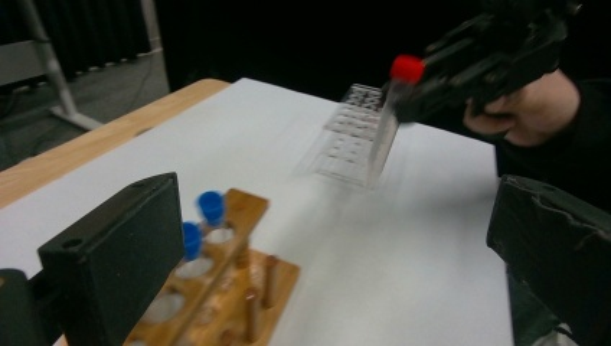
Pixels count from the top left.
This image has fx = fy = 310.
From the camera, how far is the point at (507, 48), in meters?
0.233 meters

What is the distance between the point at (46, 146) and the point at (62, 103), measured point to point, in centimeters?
24.7 centimeters

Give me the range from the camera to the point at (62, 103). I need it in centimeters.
154.2 centimeters

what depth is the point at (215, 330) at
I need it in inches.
9.2 inches

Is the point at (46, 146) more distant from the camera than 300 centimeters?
no

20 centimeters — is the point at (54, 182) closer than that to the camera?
no

